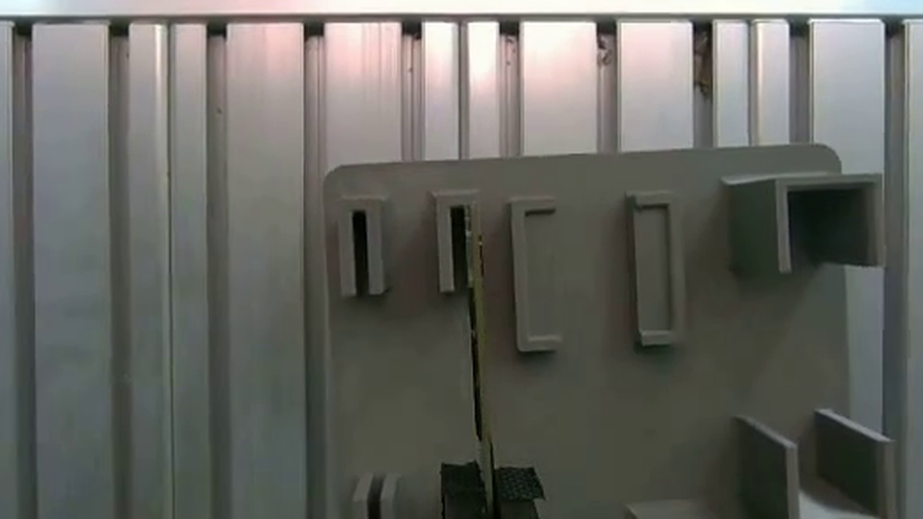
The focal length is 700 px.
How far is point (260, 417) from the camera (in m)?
0.284
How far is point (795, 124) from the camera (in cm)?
28.6
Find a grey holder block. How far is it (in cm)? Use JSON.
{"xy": [842, 495], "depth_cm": 25.8}
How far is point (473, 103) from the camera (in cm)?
28.4
